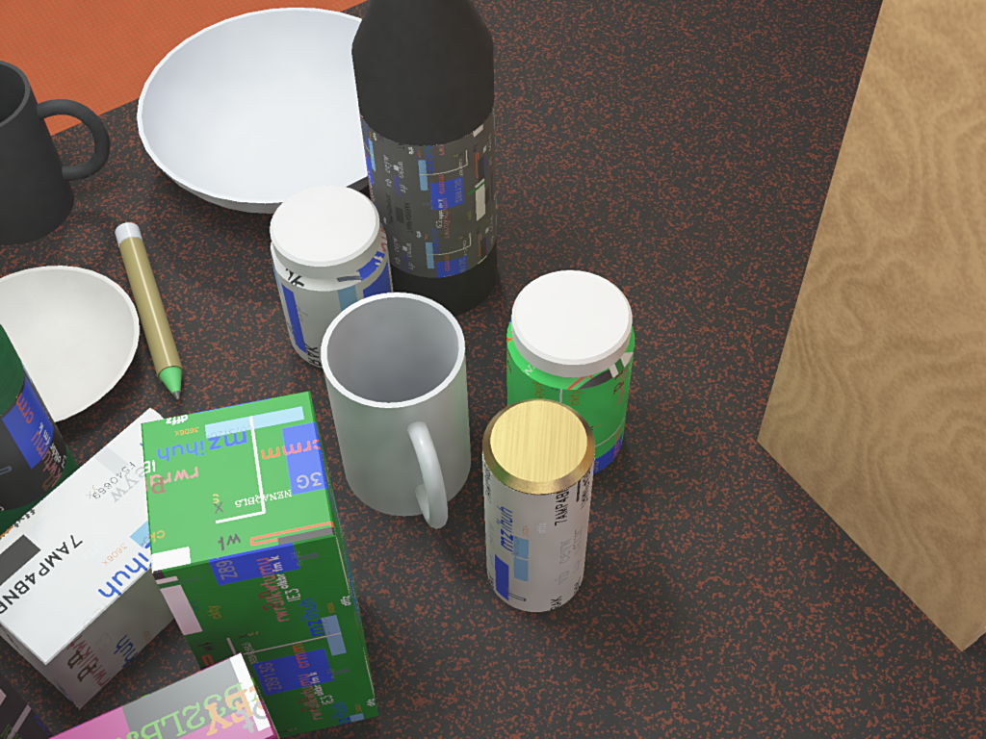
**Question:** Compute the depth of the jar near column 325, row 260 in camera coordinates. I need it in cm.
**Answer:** About 69.8cm

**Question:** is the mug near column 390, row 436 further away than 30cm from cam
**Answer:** Yep

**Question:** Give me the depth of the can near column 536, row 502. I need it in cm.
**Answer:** About 58.3cm

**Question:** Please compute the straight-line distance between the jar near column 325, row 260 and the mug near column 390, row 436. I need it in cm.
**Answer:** About 11.3cm

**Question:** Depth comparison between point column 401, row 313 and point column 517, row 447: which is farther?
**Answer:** Point column 401, row 313

